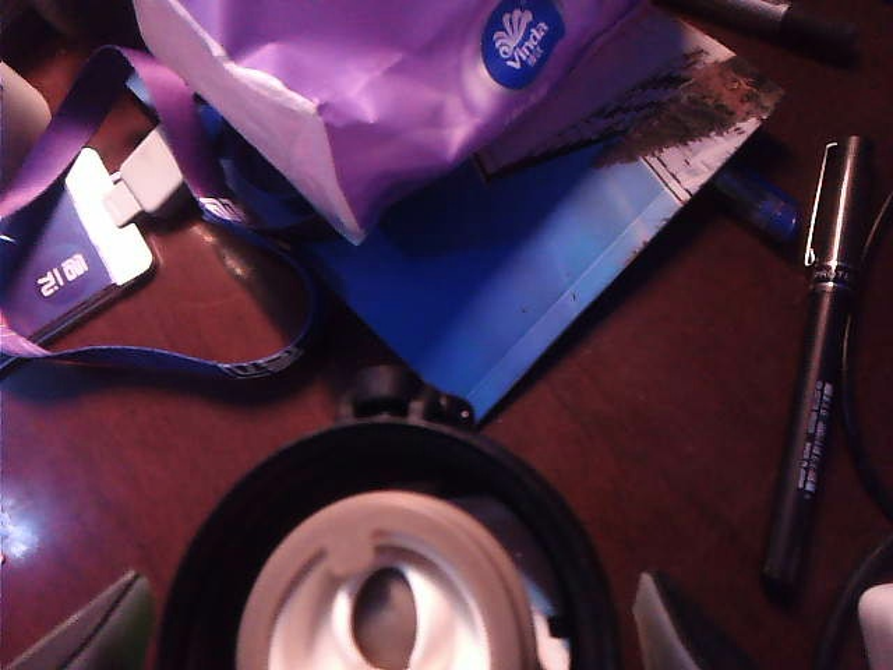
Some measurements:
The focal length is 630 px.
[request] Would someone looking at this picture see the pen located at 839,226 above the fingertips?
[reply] yes
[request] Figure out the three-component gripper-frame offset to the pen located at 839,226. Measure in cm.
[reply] right: 12.3, then up: 0.8, then forward: 12.3
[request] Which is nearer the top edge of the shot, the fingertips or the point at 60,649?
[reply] the fingertips
